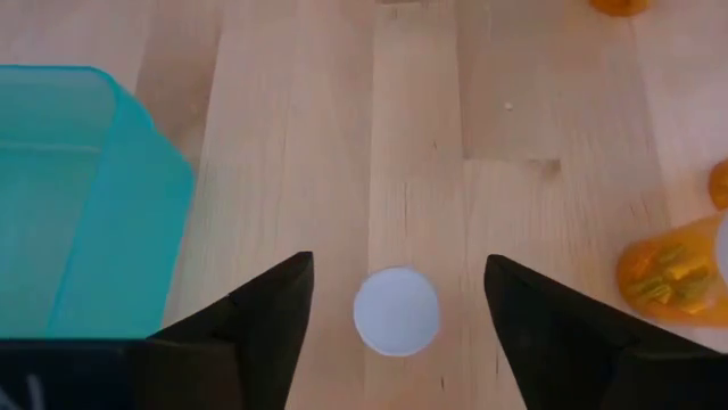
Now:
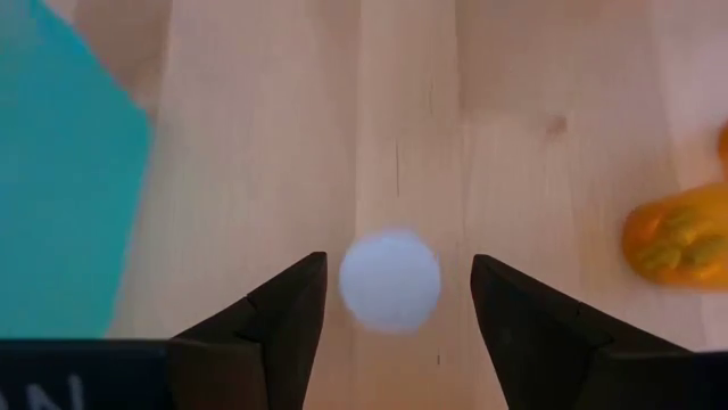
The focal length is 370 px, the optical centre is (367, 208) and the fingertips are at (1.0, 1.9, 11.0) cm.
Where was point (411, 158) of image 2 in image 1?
[417, 196]
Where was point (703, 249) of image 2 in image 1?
[694, 285]
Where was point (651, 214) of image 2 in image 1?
[644, 250]
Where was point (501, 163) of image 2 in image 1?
[499, 201]
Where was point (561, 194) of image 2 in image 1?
[556, 230]
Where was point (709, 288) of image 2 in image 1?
[700, 324]
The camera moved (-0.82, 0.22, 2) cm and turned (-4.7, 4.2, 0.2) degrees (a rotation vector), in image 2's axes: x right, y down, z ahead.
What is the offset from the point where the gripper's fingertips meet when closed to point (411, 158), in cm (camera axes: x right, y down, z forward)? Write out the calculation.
Same point in image 1: (417, 196)
Lens distortion: small
With the camera's turn undone = (417, 196) rotated by (4.7, -4.2, -0.2) degrees = (390, 166)
Shift in x = 390 - 411 = -21 px
Pixels from centre = 390 - 367 = 23 px
Depth = (focal length * move right - pixels from centre * move ahead) / shift = (370 * (-0.82) - 23 * 2) / (-21) = (-303.4 - 46) / (-21) = -349.4 / (-21) = 16.6 cm
Right of the camera = (x - centre x) * depth / focal length = (411 - 367) * 16.6 / 370 = 2.0 cm
Down from the camera = (y - centre y) * depth / focal length = (158 - 208) * 16.6 / 370 = -2.2 cm
Offset = (right, down, depth) - fingertips = (2.0, -2.2, 16.6) - (1.0, 1.9, 11.0) = (1.0, -4.1, 5.6) cm
Between the fingers? no
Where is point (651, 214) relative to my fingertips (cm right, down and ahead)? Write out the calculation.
Same point in image 1: (644, 250)
Lens distortion: small
With the camera's turn undone = (644, 250) rotated by (4.7, -4.2, -0.2) degrees = (603, 217)
Shift in x = 603 - 651 = -48 px
Pixels from centre = 603 - 367 = 236 px
Depth = (focal length * move right - pixels from centre * move ahead) / shift = (370 * (-0.82) - 236 * 2) / (-48) = (-303.4 - 472) / (-48) = -775.4 / (-48) = 16.2 cm
Right of the camera ≈ 12.7 cm
Down from the camera ≈ 0.3 cm
Offset = (right, down, depth) - fingertips = (12.7, 0.3, 16.2) - (1.0, 1.9, 11.0) = (11.7, -1.6, 5.2) cm
Between the fingers? no
